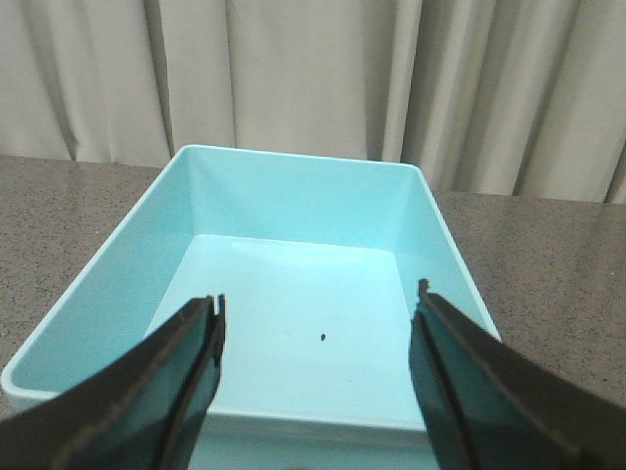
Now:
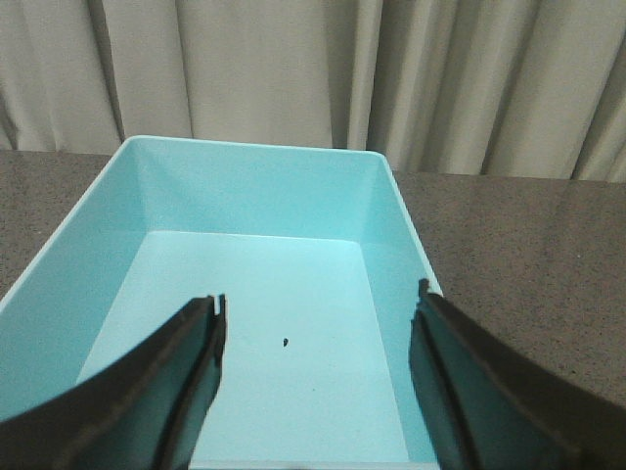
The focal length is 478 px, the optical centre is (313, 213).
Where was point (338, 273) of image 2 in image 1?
[373, 279]
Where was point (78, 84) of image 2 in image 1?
[136, 100]
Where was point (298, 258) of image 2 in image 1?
[335, 264]
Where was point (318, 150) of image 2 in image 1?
[357, 161]
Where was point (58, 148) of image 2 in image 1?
[113, 160]
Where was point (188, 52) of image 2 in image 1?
[236, 73]
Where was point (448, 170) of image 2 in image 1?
[480, 190]
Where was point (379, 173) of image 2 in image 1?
[414, 186]
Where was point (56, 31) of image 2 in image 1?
[119, 52]
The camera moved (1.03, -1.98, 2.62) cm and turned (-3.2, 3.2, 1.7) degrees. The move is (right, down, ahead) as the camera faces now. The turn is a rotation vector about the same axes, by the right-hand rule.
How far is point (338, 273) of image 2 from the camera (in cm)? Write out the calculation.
Match in image 1: (373, 279)
Lens distortion: small
Corrected for the turn = (373, 279) rotated by (3.2, -3.2, -1.7) degrees = (347, 250)
Parallax in y = 250 - 273 = -23 px
Pixels from centre = 250 - 213 = 37 px
Depth = (focal length * move down - pixels from centre * move ahead) / parallax = (478 * (-1.98) - 37 * 2.62) / (-23) = (-946.44 - 96.94) / (-23) = -1043.38 / (-23) = 45.4 cm
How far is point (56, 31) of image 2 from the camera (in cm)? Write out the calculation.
Match in image 1: (119, 52)
Lens distortion: small
Corrected for the turn = (119, 52) rotated by (3.2, -3.2, -1.7) degrees = (77, 24)
Parallax in x = 77 - 56 = 21 px
Pixels from centre = 77 - 313 = -236 px
Depth = (focal length * move right - pixels from centre * move ahead) / parallax = (478 * 1.03 - (-236) * 2.62) / 21 = (492.34 - (-618.32)) / 21 = 1110.66 / 21 = 52.9 cm
